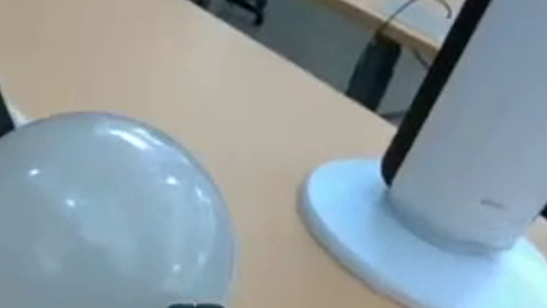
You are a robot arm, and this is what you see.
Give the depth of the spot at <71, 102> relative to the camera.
Roughly 0.787 meters.
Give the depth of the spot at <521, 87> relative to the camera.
Roughly 0.648 meters.
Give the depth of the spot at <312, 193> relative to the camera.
Roughly 0.772 meters.
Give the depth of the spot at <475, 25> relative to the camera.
Roughly 0.665 meters.
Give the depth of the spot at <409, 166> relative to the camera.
Roughly 0.723 meters.
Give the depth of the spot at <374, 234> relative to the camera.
Roughly 0.723 meters.
